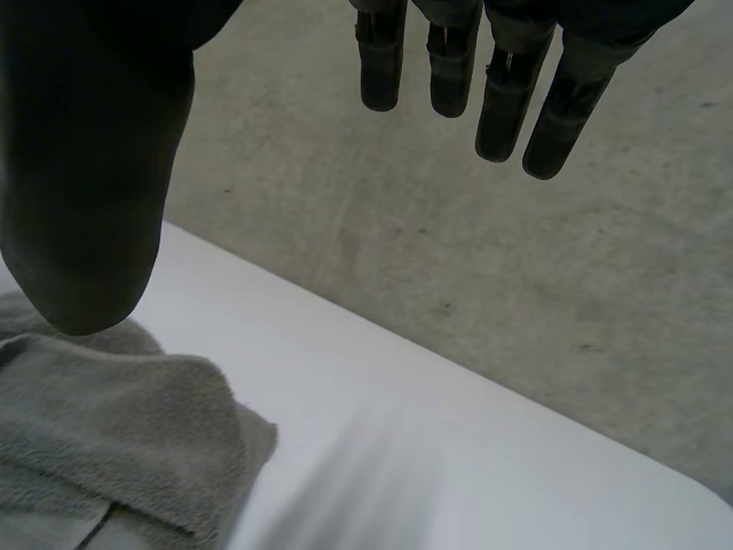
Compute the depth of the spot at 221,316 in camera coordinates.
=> I'd say 24.4in.
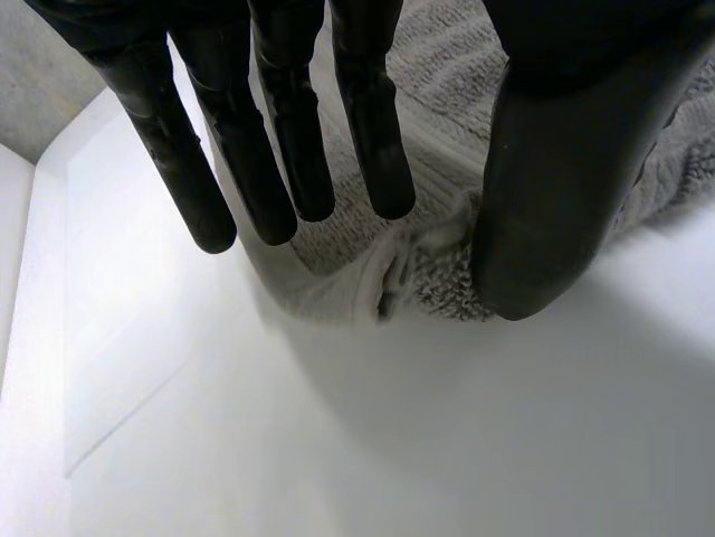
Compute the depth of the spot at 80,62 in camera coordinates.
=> I'd say 21.6in.
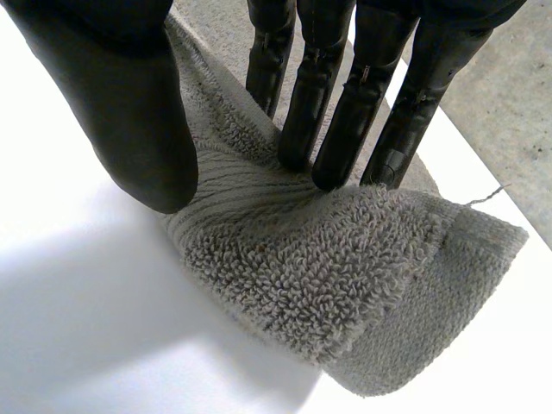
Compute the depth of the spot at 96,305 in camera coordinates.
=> I'd say 5.2in.
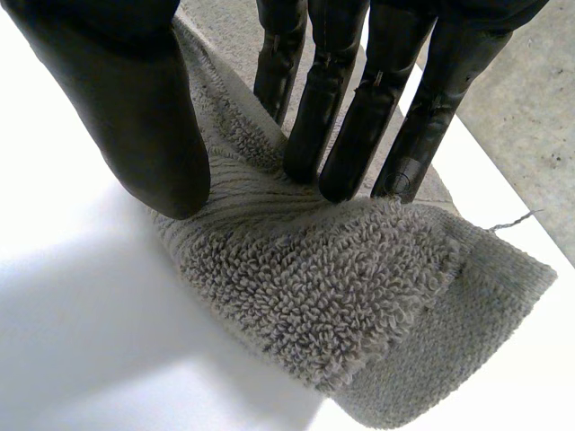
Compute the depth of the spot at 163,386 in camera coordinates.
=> I'd say 5.2in.
